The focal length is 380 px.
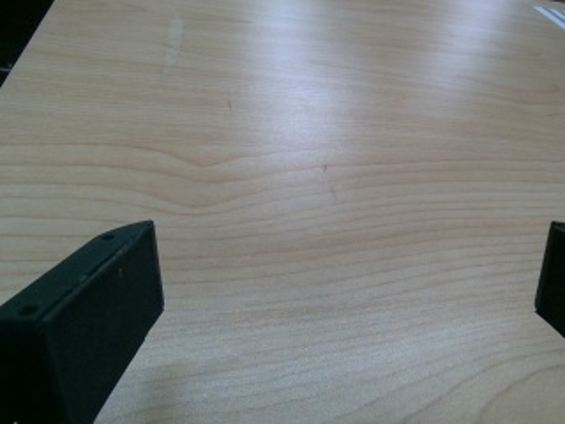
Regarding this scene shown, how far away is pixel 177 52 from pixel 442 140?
0.555ft

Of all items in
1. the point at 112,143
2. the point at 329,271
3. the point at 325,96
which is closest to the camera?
the point at 329,271

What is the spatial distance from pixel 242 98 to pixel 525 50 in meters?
0.296

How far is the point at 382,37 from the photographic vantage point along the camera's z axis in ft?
1.006

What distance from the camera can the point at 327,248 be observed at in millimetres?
154

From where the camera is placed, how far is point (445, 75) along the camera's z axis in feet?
0.915

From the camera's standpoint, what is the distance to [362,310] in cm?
13.7

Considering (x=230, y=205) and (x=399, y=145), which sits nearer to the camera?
(x=230, y=205)

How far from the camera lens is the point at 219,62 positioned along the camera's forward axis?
0.239m

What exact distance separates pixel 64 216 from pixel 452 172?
0.594 feet

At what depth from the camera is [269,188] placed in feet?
0.565

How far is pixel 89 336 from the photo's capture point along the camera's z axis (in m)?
0.066

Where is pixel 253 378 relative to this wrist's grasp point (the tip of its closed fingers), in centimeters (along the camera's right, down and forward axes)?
(-2.8, 4.3, 0.5)

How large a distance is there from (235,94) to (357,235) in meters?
0.112

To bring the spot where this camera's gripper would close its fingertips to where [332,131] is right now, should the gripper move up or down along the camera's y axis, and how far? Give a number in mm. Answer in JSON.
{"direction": "up", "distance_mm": 51}

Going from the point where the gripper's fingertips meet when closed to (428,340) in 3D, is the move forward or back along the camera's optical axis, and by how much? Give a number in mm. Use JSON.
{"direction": "forward", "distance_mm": 20}

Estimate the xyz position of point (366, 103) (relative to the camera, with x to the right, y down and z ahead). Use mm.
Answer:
(52, -67, 234)

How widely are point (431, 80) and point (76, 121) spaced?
0.226 m

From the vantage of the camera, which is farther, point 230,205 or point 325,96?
point 325,96

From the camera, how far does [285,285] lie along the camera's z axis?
0.460 ft

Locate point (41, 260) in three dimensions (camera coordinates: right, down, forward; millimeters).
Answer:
(-80, 16, 135)

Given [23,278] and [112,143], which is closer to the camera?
[23,278]

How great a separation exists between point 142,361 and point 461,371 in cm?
10.4

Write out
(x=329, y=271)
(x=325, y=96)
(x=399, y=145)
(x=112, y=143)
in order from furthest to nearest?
1. (x=325, y=96)
2. (x=399, y=145)
3. (x=112, y=143)
4. (x=329, y=271)

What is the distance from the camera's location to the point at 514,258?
16.4 centimetres

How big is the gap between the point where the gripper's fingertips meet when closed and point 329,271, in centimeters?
3.8

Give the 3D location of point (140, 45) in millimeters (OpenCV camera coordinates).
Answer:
(-86, -101, 240)
